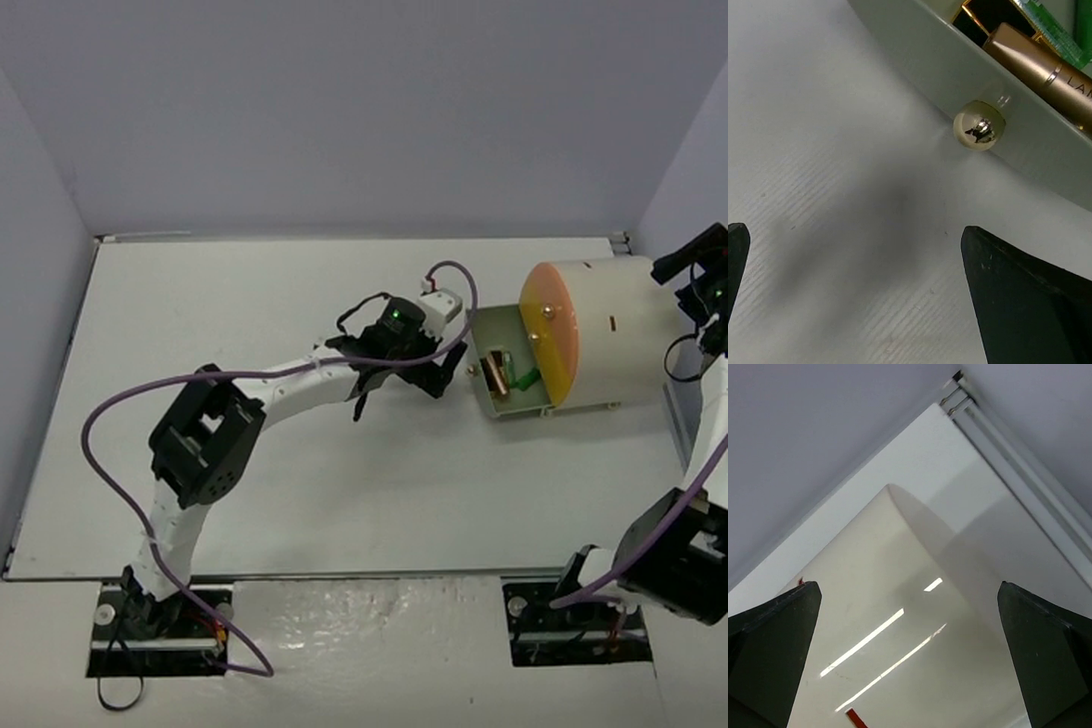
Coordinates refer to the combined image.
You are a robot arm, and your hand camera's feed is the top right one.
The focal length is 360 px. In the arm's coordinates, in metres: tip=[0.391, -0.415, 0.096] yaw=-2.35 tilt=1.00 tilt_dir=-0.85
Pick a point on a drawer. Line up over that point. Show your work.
Drawer: pixel (917, 42)
Going straight down, the gripper lands at: (846, 232)
Gap right in the picture ~ 0.026 m
Gap up in the picture ~ 0.083 m
Picture right, in the arm's axes = (cos(yaw), sin(yaw)) = (cos(-2.35), sin(-2.35)) = (-0.703, -0.711)
Picture up, in the arm's axes = (-sin(yaw), cos(yaw)) = (0.711, -0.703)
Move = gap right * picture right + gap up * picture up = 0.026 * (-0.703, -0.711) + 0.083 * (0.711, -0.703) = (0.041, -0.077) m
New position = tip + move = (0.391, -0.415) + (0.041, -0.077) = (0.432, -0.492) m
Length of the move = sqrt(0.041**2 + (-0.077)**2) = 0.087 m
Lined up before moving (within 0.02 m)? 0.087 >= 0.02, so no
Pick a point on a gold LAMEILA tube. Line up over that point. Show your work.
Gold LAMEILA tube: pixel (1067, 88)
Going straight down, the gripper lands at: (846, 232)
Gap right in the picture ~ 0.102 m
Gap up in the picture ~ 0.069 m
Picture right, in the arm's axes = (cos(yaw), sin(yaw)) = (cos(-2.35), sin(-2.35)) = (-0.703, -0.711)
Picture up, in the arm's axes = (-sin(yaw), cos(yaw)) = (0.711, -0.703)
Move = gap right * picture right + gap up * picture up = 0.102 * (-0.703, -0.711) + 0.069 * (0.711, -0.703) = (-0.023, -0.121) m
New position = tip + move = (0.391, -0.415) + (-0.023, -0.121) = (0.368, -0.536) m
Length of the move = sqrt((-0.023)**2 + (-0.121)**2) = 0.123 m
Lined up before moving (within 0.02 m)? 0.123 >= 0.02, so no
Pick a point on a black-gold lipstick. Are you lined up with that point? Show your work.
Black-gold lipstick: pixel (981, 17)
Going straight down, the gripper lands at: (846, 232)
Gap right in the picture ~ 0.066 m
Gap up in the picture ~ 0.111 m
Picture right, in the arm's axes = (cos(yaw), sin(yaw)) = (cos(-2.35), sin(-2.35)) = (-0.703, -0.711)
Picture up, in the arm's axes = (-sin(yaw), cos(yaw)) = (0.711, -0.703)
Move = gap right * picture right + gap up * picture up = 0.066 * (-0.703, -0.711) + 0.111 * (0.711, -0.703) = (0.033, -0.125) m
New position = tip + move = (0.391, -0.415) + (0.033, -0.125) = (0.424, -0.540) m
Length of the move = sqrt(0.033**2 + (-0.125)**2) = 0.129 m
Lined up (within 0.02 m)? 0.129 >= 0.02, so no
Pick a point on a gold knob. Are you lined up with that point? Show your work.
Gold knob: pixel (981, 128)
Going straight down, the gripper lands at: (846, 232)
Gap right in the picture ~ 0.057 m
Gap up in the picture ~ 0.048 m
Picture right, in the arm's axes = (cos(yaw), sin(yaw)) = (cos(-2.35), sin(-2.35)) = (-0.703, -0.711)
Picture up, in the arm's axes = (-sin(yaw), cos(yaw)) = (0.711, -0.703)
Move = gap right * picture right + gap up * picture up = 0.057 * (-0.703, -0.711) + 0.048 * (0.711, -0.703) = (-0.006, -0.074) m
New position = tip + move = (0.391, -0.415) + (-0.006, -0.074) = (0.385, -0.489) m
Length of the move = sqrt((-0.006)**2 + (-0.074)**2) = 0.074 m
Lined up (within 0.02 m)? 0.074 >= 0.02, so no
